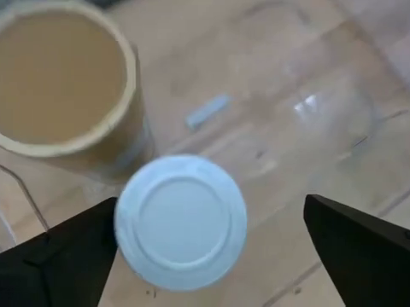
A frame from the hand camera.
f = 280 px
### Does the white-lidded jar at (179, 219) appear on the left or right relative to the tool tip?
left

